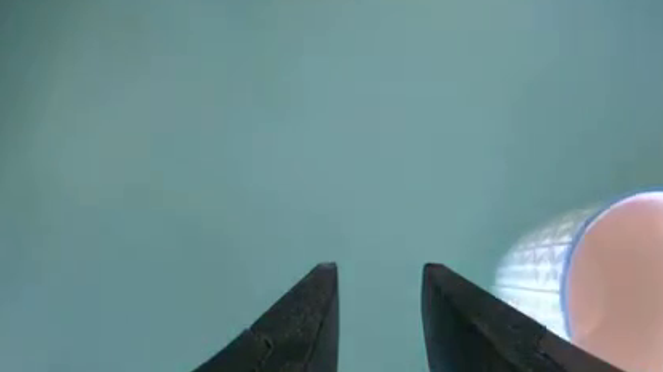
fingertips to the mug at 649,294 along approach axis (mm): 132
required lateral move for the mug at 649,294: right
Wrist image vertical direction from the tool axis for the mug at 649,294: down
